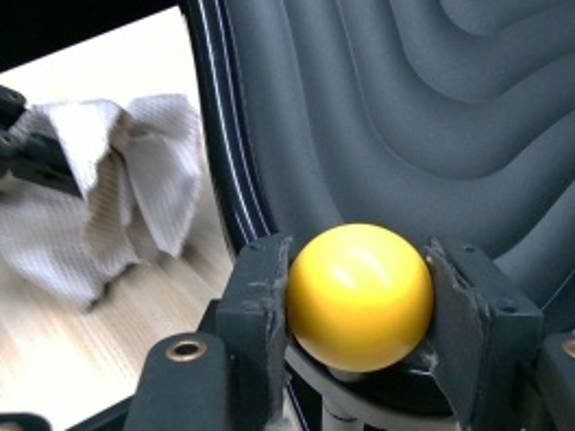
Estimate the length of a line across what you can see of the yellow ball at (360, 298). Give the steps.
Physical span ≈ 3.0 cm
Edges: (360, 225), (360, 371)
Apparent span = 371 − 225 = 146 px
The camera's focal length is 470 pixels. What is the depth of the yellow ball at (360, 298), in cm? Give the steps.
Depth = focal length × physical span ÷ apparent span = 470 × 3.0 ÷ 146 = 9.7 cm
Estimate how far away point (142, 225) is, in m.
0.249
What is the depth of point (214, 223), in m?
0.293
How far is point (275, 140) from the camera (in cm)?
16.5
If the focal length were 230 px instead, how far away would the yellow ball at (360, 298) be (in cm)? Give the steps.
Depth = focal length × physical span ÷ apparent span = 230 × 3.0 ÷ 146 = 4.7 cm
